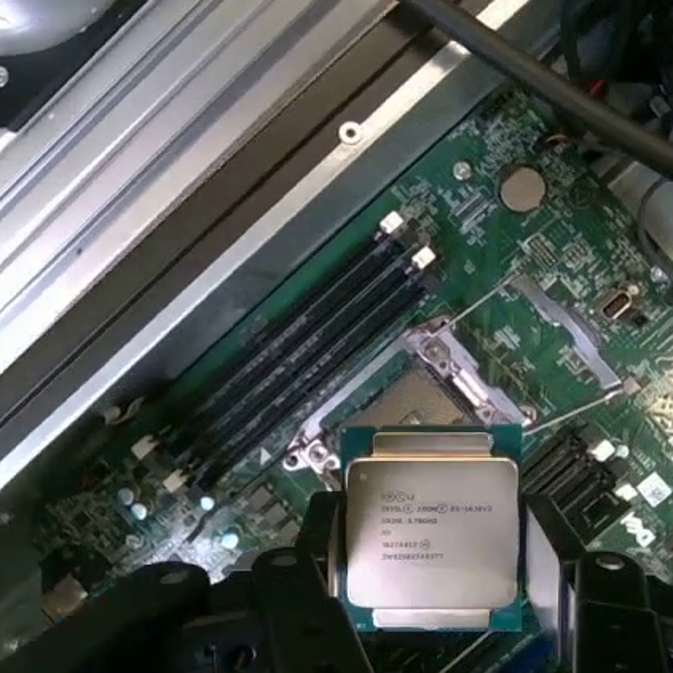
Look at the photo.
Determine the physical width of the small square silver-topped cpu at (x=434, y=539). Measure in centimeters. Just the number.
3.7
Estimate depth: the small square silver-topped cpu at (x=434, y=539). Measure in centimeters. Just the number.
13.6
